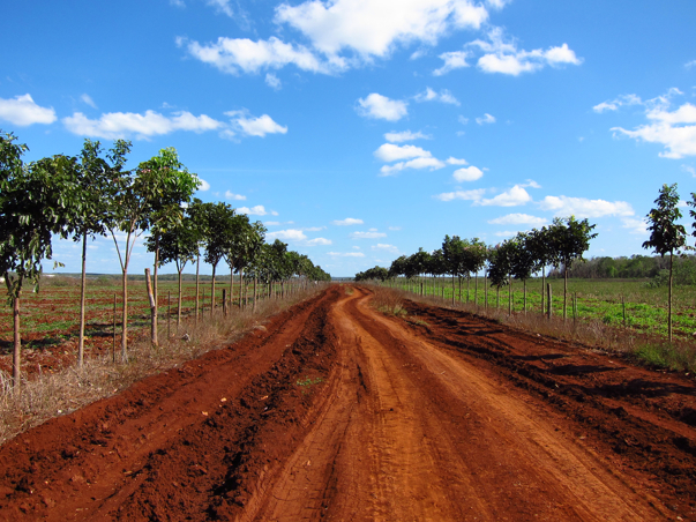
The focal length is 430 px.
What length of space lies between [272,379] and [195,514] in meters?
6.33

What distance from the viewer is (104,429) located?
22.8ft

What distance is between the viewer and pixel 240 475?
540 cm

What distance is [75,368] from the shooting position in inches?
348

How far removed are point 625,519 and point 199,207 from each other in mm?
14308

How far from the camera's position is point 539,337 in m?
16.7

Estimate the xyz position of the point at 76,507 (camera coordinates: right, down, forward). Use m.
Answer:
(-3.04, 2.77, 4.88)

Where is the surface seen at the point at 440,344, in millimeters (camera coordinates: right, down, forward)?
(3546, 3222, 16605)

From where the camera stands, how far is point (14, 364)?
25.1ft

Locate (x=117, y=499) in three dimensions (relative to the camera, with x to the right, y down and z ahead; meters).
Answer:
(-2.66, 2.75, 5.02)

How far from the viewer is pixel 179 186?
40.2 ft

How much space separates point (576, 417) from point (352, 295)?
5471 centimetres

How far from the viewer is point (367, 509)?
4.81 metres

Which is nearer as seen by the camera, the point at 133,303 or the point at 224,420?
the point at 224,420

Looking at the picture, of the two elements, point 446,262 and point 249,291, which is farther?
point 249,291

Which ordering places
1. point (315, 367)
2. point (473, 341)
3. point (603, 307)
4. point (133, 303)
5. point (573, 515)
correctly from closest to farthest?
point (573, 515) < point (315, 367) < point (473, 341) < point (603, 307) < point (133, 303)

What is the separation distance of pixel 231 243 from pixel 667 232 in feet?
53.6

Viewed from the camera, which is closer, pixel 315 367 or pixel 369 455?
pixel 369 455

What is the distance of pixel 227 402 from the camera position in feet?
29.3

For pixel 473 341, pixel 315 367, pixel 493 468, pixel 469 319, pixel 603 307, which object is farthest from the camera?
pixel 603 307

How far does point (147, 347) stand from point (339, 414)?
6617 mm

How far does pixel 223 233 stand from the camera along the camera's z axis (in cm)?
1840

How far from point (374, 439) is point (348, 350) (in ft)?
28.4
